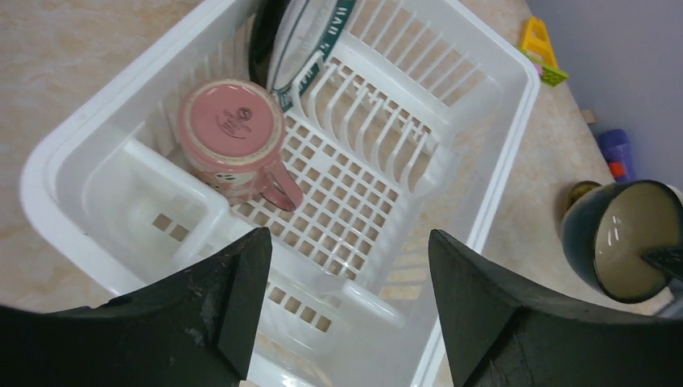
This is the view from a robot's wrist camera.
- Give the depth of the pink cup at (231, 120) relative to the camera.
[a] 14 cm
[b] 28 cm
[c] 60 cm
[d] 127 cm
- b
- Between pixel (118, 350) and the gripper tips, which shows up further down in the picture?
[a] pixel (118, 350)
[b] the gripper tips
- a
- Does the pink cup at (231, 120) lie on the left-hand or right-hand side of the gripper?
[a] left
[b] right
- a
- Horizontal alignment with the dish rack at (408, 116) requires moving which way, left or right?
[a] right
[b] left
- a
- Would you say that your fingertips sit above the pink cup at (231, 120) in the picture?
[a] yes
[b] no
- b
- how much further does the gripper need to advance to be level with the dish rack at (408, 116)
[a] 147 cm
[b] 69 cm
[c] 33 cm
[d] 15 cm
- c
